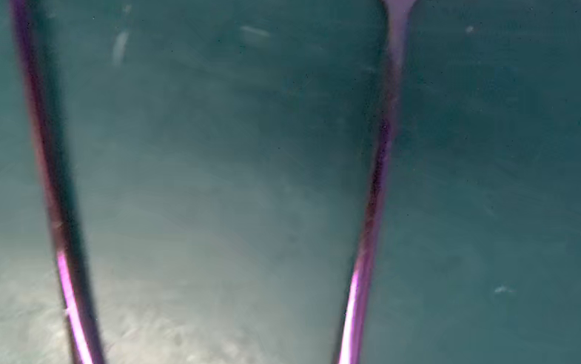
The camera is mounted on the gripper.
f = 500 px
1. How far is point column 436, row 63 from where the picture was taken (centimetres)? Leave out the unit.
14.5
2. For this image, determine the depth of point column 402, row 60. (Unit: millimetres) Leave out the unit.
144
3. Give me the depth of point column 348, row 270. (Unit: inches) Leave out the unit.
6.1
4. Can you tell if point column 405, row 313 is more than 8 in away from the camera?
No.
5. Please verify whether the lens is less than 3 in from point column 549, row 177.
No.
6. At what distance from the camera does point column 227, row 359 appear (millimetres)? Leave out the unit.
158
